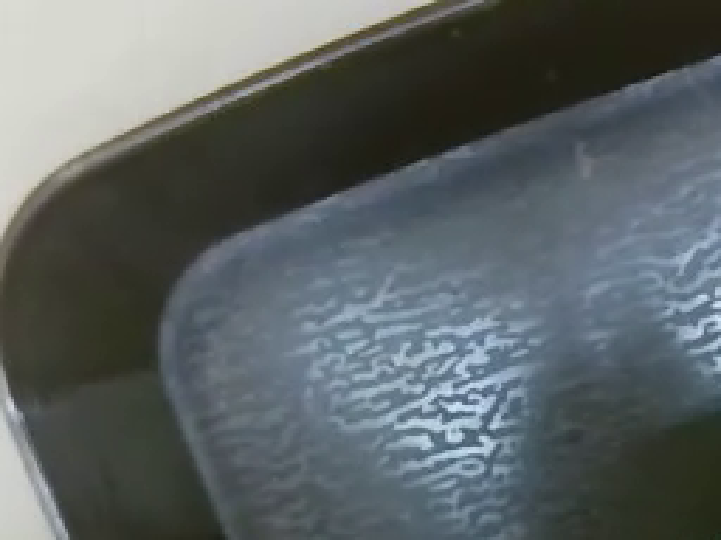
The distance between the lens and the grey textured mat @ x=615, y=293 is 16 cm.
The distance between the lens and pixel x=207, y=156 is 17 cm.
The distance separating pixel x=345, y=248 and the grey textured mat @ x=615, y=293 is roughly 4 cm.
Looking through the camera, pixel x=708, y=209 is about 16 cm away.
